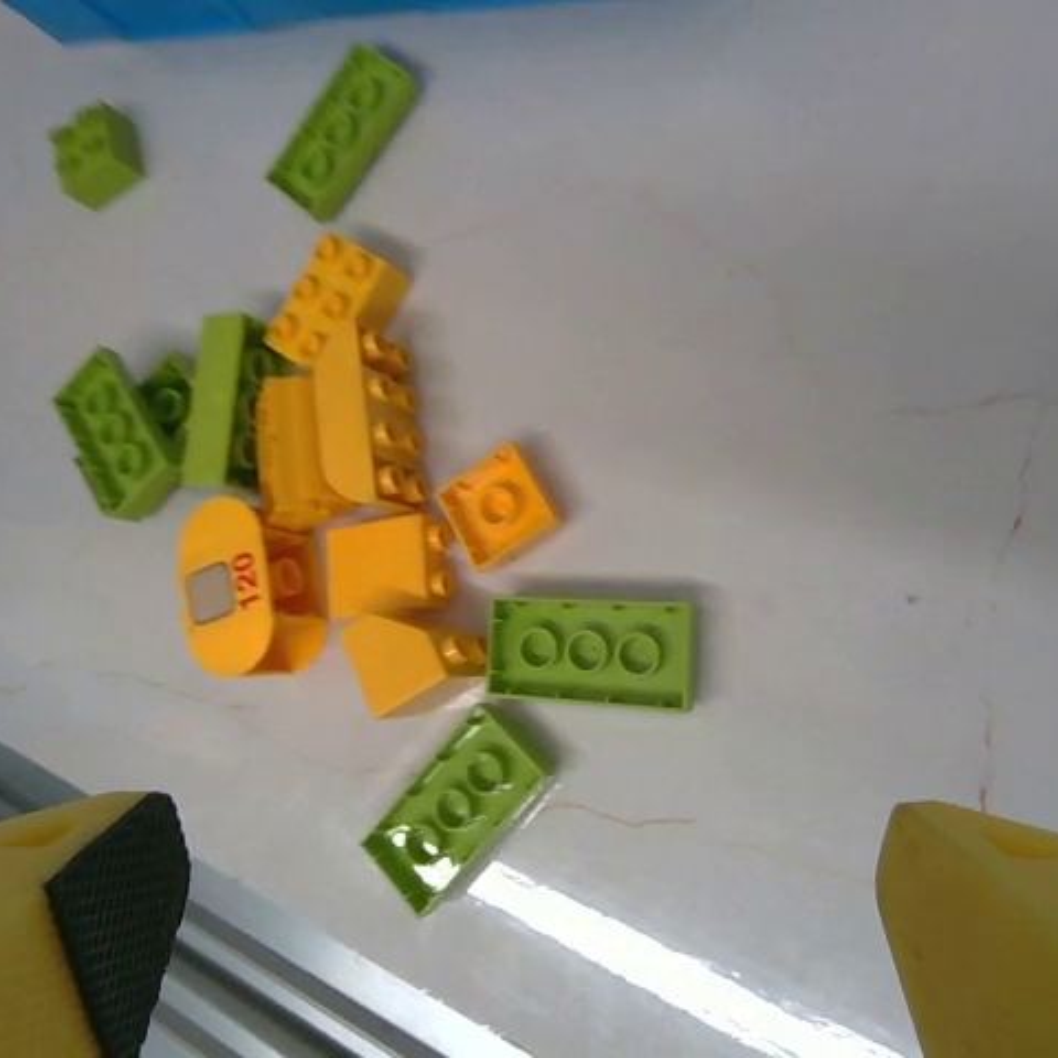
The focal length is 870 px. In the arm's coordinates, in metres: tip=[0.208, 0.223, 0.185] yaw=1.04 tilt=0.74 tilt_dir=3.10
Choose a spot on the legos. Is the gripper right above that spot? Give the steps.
Legos: pixel (364, 532)
Going straight down, the gripper lands at: (762, 739)
Offset right in the picture ≈ -0.127 m
Offset up in the picture ≈ 0.066 m
Picture right, in the arm's axes = (cos(yaw), sin(yaw)) = (cos(1.04), sin(1.04)) = (0.506, 0.862)
Picture up, in the arm's axes = (-sin(yaw), cos(yaw)) = (-0.862, 0.506)
Move = offset right × picture right + offset up × picture up = -0.127 × (0.506, 0.862) + 0.066 × (-0.862, 0.506) = (-0.121, -0.076) m
New position = tip + move = (0.208, 0.223) + (-0.121, -0.076) = (0.087, 0.147) m
Length of the move = √((-0.121)² + (-0.076)²) = 0.143 m
Lined up (within 0.02 m)? 0.143 ≥ 0.02, so no
